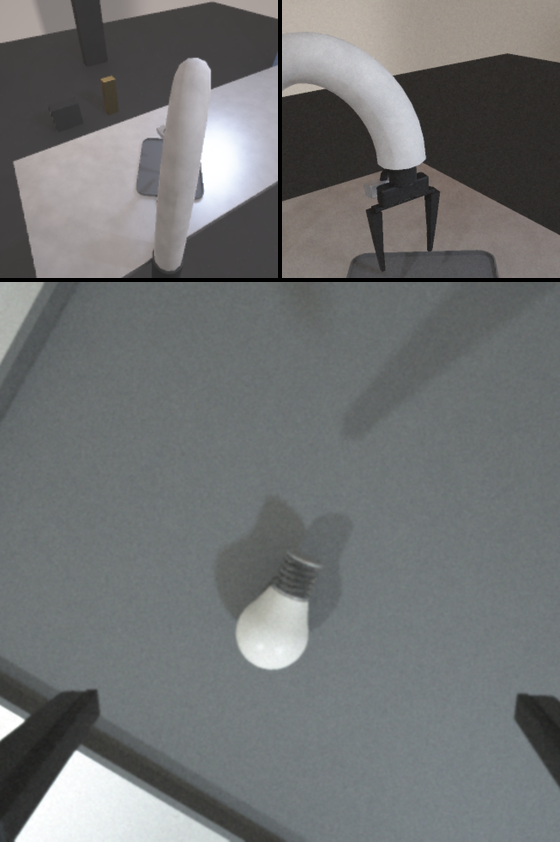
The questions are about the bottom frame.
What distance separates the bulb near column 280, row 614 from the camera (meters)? 0.183 meters.
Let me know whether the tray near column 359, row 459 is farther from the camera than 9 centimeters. Yep.
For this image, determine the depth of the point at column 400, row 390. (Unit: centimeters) 18.7 centimeters.
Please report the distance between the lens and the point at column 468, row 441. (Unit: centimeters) 19.0 centimeters.
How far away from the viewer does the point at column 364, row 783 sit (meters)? 0.220 meters.
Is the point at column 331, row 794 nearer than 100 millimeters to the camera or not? Nope.
